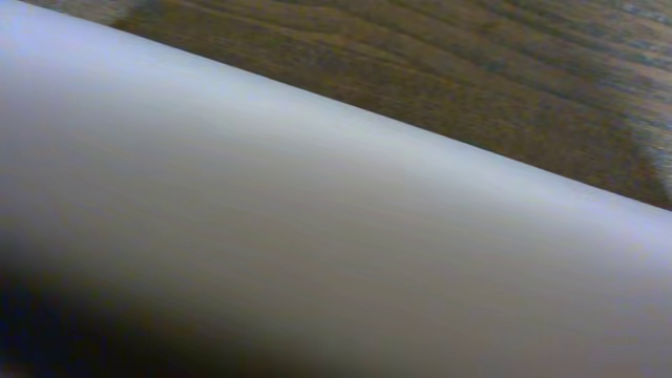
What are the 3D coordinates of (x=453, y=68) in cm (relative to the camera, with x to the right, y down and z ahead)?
(3.5, -3.4, 9.8)

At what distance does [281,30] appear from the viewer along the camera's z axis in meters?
0.101

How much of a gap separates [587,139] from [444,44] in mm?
50

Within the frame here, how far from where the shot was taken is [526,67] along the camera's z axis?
0.096 metres

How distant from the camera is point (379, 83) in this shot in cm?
10.2

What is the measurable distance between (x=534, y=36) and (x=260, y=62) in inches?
3.11

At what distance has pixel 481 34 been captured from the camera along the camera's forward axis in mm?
95

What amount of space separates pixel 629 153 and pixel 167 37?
0.471 ft

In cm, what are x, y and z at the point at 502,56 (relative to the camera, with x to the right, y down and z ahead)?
(4.8, -3.7, 9.6)

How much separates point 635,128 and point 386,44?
0.075 m

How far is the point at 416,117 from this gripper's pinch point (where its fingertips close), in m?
0.062

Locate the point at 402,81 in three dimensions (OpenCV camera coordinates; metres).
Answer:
(0.021, -0.031, 0.101)

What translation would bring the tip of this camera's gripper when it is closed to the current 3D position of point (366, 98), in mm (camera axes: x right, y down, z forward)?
(10, -62, 8)

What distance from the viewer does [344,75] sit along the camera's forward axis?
10.2 centimetres

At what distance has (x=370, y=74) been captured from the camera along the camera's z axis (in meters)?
0.101

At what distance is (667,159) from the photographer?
98 mm

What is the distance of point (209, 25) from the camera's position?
10.3 cm

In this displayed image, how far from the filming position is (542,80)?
0.096 metres

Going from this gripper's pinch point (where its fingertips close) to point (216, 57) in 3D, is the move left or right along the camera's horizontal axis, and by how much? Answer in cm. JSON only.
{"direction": "left", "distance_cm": 3.6}
